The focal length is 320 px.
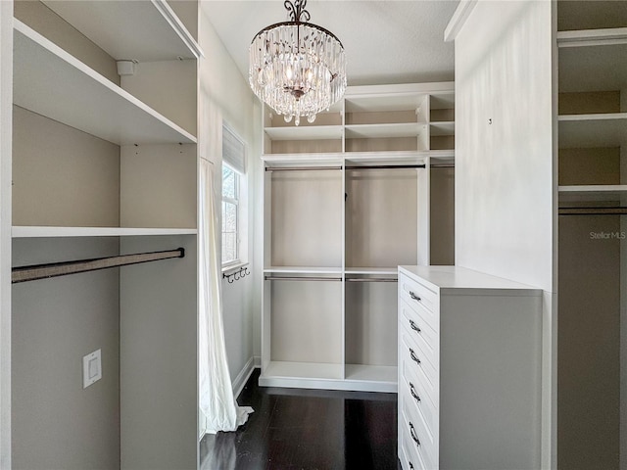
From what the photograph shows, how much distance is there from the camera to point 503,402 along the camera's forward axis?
3.97 feet

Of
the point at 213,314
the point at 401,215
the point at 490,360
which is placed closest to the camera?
the point at 490,360

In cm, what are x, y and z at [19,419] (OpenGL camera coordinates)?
(-85, -53, -92)

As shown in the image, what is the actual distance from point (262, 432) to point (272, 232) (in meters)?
1.77

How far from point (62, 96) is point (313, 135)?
96.7 inches

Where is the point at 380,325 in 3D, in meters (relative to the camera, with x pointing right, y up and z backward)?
(0.67, -0.91, -3.20)

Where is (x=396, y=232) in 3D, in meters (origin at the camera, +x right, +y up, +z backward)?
(0.83, 0.02, -3.20)

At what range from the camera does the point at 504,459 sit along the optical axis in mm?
1203

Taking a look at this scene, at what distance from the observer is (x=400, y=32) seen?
7.71ft

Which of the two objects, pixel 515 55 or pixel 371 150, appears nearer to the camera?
pixel 515 55

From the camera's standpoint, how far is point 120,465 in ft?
4.46

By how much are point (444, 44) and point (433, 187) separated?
1198 mm

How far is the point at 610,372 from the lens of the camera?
5.06ft

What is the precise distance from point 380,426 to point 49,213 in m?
2.40

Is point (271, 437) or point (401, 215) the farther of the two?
point (401, 215)

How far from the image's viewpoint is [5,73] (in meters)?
0.50

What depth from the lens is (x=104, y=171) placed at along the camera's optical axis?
1.26 meters

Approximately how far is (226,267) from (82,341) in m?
1.57

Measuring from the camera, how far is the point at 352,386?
2883 millimetres

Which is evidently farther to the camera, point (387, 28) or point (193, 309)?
point (387, 28)

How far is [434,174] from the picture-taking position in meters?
3.11

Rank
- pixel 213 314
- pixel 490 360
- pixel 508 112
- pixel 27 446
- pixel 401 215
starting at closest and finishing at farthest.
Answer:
pixel 27 446 → pixel 490 360 → pixel 508 112 → pixel 213 314 → pixel 401 215

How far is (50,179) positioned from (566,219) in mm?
2182
